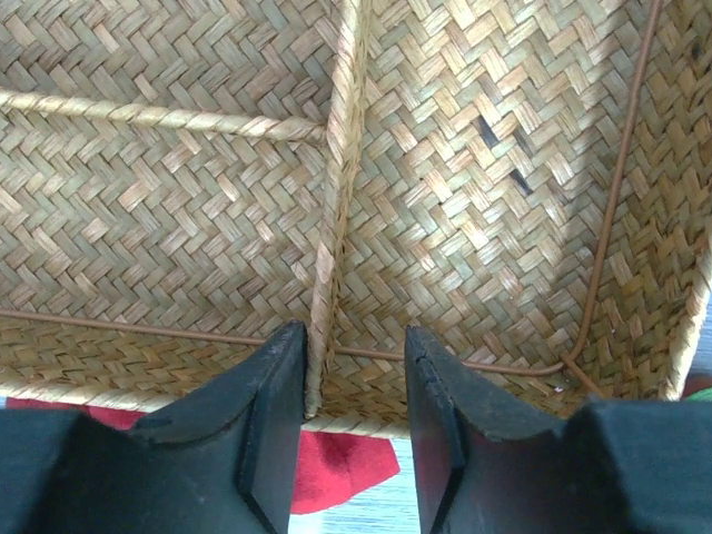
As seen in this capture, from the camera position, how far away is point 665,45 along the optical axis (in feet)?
0.514

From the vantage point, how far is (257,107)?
17.5cm

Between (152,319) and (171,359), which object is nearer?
(171,359)

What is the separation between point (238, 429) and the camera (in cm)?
6.8

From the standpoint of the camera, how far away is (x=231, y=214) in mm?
185

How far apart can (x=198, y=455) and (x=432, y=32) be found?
0.158 metres

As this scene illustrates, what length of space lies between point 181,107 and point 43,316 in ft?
0.327

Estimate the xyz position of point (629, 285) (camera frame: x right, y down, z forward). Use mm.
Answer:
(95, 6, 165)

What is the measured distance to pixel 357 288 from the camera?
0.624ft

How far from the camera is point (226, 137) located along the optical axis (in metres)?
0.177

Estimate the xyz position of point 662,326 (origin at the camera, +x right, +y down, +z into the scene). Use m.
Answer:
(0.092, 0.018, 0.141)

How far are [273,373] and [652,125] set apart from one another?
5.95 inches

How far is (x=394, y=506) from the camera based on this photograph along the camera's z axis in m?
0.273

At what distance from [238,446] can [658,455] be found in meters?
0.052

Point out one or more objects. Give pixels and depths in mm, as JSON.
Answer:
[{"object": "divider", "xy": [335, 200], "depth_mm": 123}]

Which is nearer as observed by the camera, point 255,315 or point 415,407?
point 415,407

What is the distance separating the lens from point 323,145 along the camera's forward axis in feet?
0.580
